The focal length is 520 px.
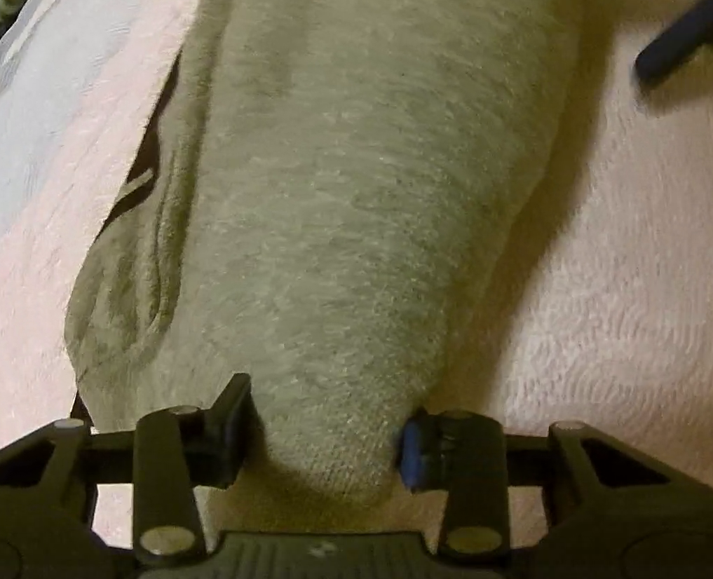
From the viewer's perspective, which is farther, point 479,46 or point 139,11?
point 139,11

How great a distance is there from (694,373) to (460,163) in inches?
3.74

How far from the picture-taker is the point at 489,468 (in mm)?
84

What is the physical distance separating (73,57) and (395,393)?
40.3cm

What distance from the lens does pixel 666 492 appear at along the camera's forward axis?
0.218 feet

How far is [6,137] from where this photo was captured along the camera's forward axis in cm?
37.1

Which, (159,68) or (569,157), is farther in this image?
(159,68)

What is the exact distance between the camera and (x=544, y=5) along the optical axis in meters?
0.132

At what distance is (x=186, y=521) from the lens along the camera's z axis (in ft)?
0.215

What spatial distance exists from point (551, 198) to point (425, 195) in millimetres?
66

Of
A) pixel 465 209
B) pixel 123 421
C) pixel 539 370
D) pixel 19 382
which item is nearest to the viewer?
pixel 465 209

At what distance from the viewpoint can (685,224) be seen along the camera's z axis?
5.64 inches

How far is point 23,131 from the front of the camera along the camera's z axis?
357mm

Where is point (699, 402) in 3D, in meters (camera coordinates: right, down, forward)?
(0.103, 0.034, 0.129)

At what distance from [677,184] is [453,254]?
0.091 m

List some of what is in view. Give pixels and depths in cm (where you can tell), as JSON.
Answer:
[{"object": "cream bedspread", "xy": [687, 311], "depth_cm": 13.8}, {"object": "grey folded garment", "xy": [371, 171]}]

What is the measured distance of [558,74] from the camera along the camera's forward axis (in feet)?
0.451

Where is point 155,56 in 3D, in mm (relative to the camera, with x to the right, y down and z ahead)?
(-129, -150, 295)
